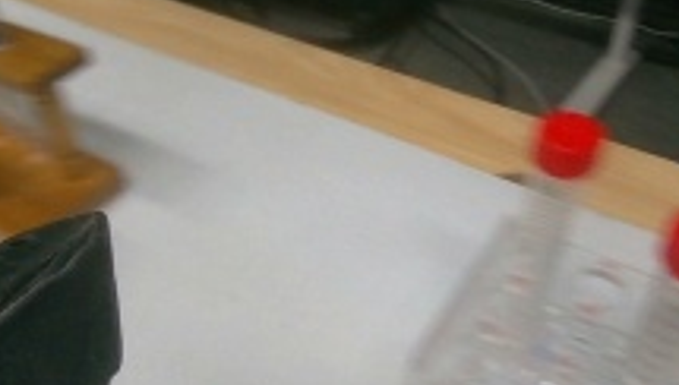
- is pixel 367,42 more distant from the lens than pixel 213,339
= yes
- depth check: pixel 320,143 vs pixel 456,86, which is farther
= pixel 456,86
- which of pixel 456,231 and pixel 405,26 does the camera see from farther away
= pixel 405,26
- Range to pixel 124,115 (cm)?
= 43.9
